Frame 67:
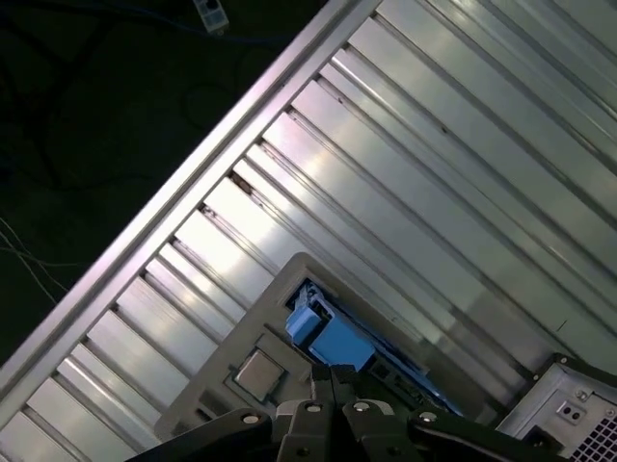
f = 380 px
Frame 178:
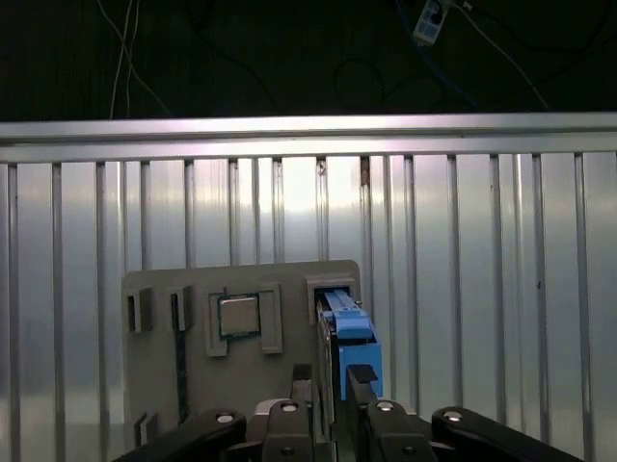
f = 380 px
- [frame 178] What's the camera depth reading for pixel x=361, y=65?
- 118.0 cm
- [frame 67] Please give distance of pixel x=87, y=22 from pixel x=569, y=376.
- 144.9 cm
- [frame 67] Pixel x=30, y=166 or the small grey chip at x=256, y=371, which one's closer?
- the small grey chip at x=256, y=371
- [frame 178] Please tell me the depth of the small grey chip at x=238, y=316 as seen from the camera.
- 32.6 cm
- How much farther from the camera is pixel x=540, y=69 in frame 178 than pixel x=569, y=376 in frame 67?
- 87.9 cm
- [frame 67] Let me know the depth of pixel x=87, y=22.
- 115.8 cm
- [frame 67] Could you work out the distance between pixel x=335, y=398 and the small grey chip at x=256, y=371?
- 21.1 cm
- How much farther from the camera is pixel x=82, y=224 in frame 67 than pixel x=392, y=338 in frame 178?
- 81.5 cm
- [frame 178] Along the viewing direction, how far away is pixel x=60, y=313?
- 34.3 cm
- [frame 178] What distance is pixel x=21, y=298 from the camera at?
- 34.0 cm
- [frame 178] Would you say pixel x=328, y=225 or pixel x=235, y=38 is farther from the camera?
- pixel x=235, y=38
